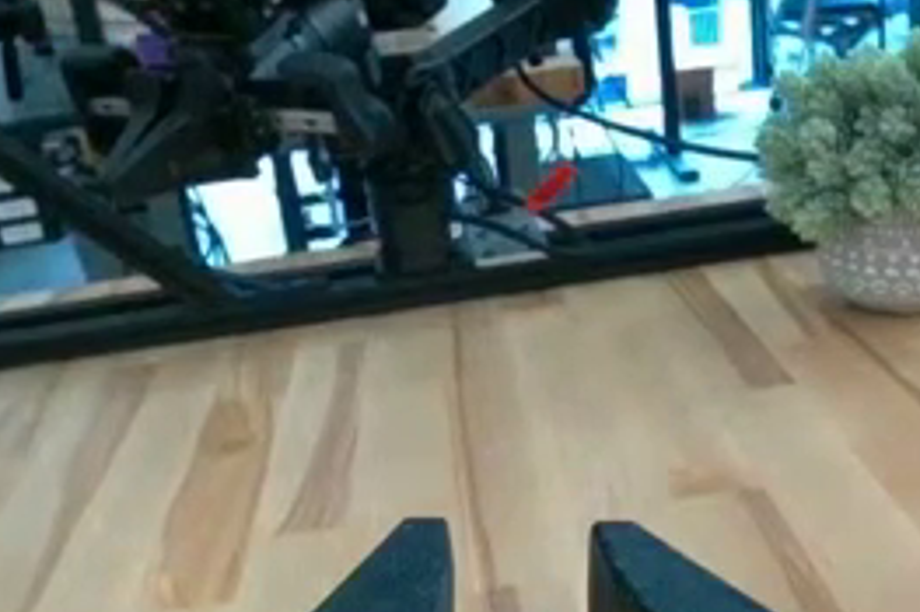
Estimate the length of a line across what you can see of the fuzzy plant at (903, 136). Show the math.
Actual span ≈ 8.7 cm
Edges: (892, 54), (916, 220)
Apparent span = √((916 − 892)² + (220 − 54)²) = 168 px
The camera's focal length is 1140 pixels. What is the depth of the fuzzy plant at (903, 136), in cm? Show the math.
Depth = focal length × actual span / apparent span = 1140 × 8.7 / 168 = 59.0 cm
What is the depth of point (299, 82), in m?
0.565
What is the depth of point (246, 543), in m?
0.496
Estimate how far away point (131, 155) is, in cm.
56.7
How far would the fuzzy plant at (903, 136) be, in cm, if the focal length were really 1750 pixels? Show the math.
Depth = focal length × actual span / apparent span = 1750 × 8.7 / 168 = 90.6 cm
